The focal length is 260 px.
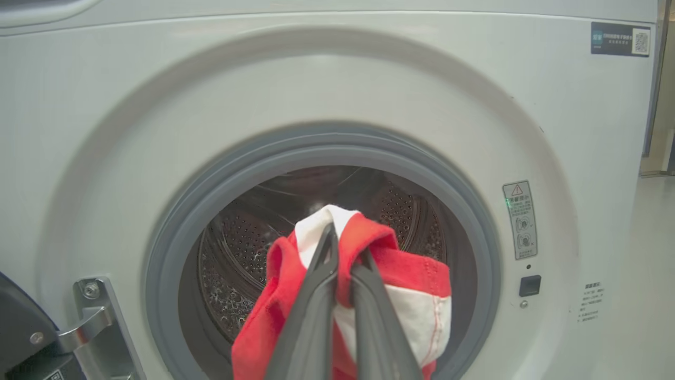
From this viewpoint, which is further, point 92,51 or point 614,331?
point 614,331

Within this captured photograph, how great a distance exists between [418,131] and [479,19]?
0.083 metres

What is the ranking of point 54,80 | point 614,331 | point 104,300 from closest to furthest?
point 54,80 → point 104,300 → point 614,331

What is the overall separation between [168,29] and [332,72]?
0.337ft

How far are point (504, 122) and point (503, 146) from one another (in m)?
0.020

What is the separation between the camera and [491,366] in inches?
10.24

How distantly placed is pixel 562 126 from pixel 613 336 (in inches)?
9.44

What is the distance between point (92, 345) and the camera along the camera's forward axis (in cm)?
18.4

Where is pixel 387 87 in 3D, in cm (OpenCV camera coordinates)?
(3.7, -6.9, 18.2)

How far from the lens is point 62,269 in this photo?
0.181 m

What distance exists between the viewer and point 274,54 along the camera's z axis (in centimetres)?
16.5

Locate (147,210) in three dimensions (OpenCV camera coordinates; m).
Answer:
(-0.137, 0.018, 0.186)

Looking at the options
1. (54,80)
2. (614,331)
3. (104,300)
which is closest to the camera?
(54,80)

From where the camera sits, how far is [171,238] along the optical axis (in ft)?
0.632

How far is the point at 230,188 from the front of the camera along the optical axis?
181 mm

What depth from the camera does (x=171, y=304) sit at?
0.206 metres

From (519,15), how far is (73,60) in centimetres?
29.0

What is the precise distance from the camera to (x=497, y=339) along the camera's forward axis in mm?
253

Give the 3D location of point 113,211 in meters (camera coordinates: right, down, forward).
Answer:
(-0.160, 0.018, 0.182)

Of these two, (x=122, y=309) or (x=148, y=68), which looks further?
(x=122, y=309)

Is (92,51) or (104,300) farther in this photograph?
(104,300)

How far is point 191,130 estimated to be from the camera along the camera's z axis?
0.172 meters
